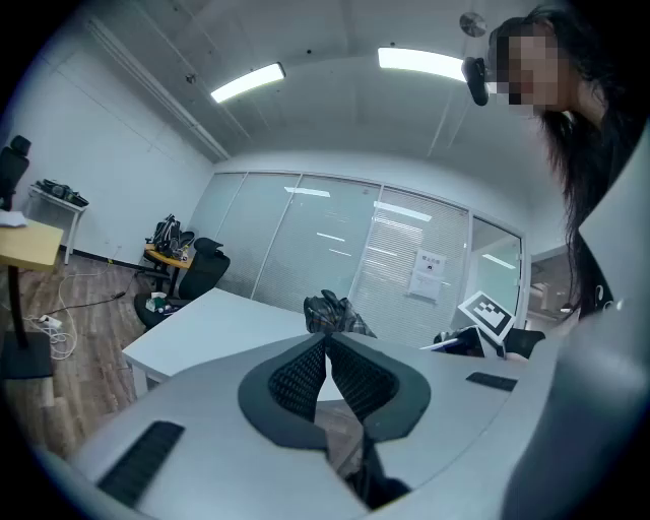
delta depth the surface at <216, 138> vs the surface at <270, 221> (feet)? Answer in JSON.
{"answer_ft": 1.1}
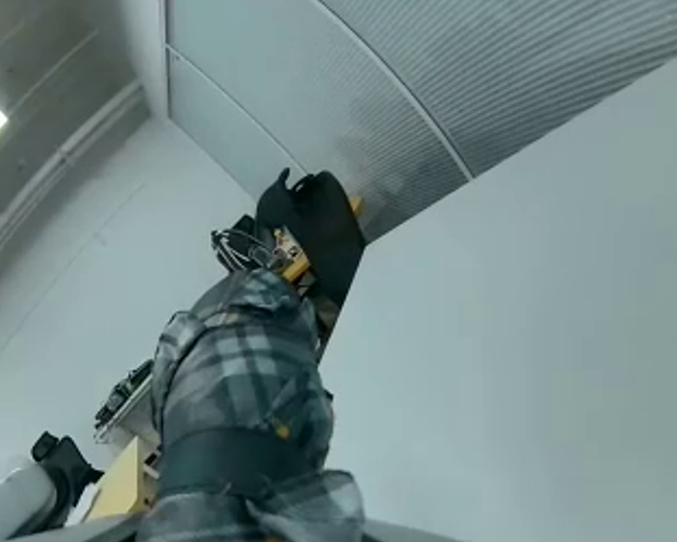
delta depth the surface at <192, 249> vs the surface at <438, 144> (feet)? Answer in JSON.
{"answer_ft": 4.9}
